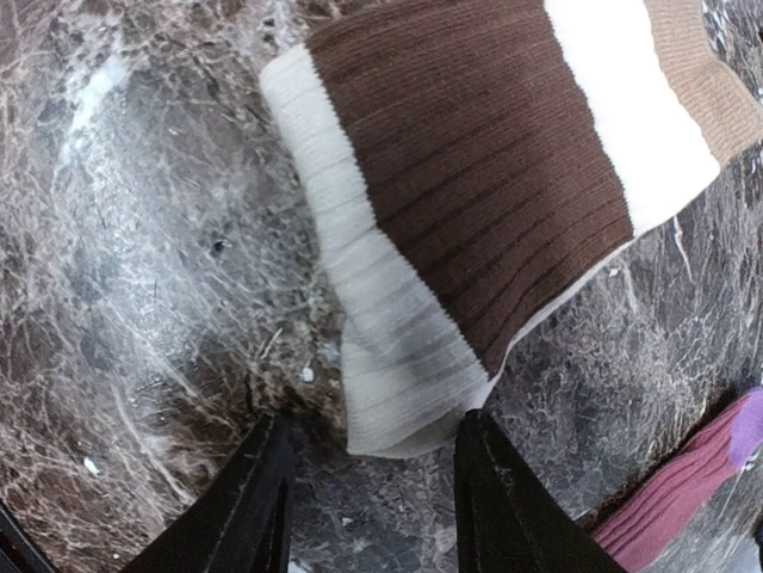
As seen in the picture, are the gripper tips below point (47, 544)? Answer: no
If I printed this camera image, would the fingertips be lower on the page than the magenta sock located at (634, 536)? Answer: no
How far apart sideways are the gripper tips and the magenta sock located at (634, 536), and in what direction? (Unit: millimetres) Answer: 120 millimetres right
